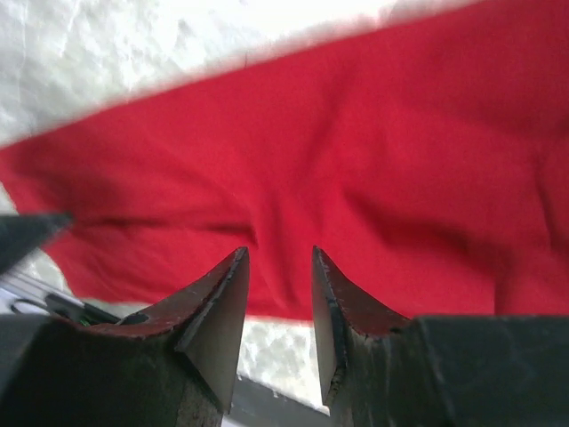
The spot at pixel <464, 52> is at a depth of 188 millimeters.
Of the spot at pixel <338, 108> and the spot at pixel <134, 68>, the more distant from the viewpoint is the spot at pixel <134, 68>.
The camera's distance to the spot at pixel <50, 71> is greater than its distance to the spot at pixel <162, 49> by 58 millimeters.
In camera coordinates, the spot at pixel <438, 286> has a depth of 252 millimeters.
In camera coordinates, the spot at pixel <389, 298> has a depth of 273 millimeters.
